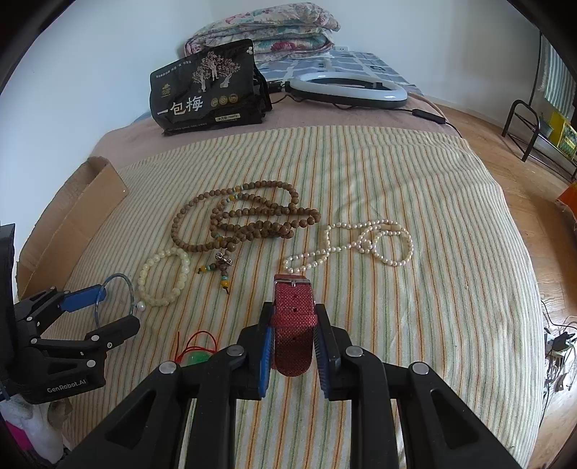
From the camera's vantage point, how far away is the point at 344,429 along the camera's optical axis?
0.106m

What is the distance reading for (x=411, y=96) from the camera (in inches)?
14.72

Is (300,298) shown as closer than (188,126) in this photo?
Yes

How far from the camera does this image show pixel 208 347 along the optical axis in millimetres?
146

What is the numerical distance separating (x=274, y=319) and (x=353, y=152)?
0.219 meters

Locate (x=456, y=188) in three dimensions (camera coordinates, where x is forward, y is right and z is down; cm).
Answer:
(19.6, 19.0, -7.2)

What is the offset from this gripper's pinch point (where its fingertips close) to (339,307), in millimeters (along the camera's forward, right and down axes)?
(23, 34, 4)

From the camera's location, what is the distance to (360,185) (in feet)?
0.693

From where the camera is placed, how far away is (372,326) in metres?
0.141

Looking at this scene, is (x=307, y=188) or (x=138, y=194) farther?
(x=138, y=194)

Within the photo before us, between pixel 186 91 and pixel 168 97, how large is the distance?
45 millimetres

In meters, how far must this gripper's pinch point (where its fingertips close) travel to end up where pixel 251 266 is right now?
0.063

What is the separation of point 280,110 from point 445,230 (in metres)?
0.334

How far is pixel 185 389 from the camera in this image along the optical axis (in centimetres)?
6.1

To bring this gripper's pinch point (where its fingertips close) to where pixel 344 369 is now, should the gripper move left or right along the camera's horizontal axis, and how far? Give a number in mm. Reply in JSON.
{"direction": "right", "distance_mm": 19}

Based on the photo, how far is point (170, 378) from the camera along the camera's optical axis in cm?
5.8

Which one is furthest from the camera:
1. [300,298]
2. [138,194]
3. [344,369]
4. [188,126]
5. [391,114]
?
[188,126]

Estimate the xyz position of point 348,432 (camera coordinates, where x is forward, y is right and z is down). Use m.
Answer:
(0.104, 0.037, 0.117)

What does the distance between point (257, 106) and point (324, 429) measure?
1.318 feet

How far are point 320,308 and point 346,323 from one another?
0.147ft

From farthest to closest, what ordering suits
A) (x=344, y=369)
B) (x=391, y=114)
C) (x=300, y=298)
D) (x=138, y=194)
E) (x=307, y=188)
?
(x=391, y=114)
(x=138, y=194)
(x=307, y=188)
(x=300, y=298)
(x=344, y=369)

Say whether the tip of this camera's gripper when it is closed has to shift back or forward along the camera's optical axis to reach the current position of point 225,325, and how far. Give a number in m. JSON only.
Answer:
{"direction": "forward", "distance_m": 0.025}

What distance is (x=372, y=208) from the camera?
194 millimetres

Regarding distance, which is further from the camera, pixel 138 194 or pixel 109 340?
pixel 138 194

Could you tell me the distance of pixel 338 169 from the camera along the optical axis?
8.90 inches

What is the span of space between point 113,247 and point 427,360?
33.8 centimetres

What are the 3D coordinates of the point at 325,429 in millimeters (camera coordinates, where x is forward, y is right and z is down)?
(108, 23, 115)
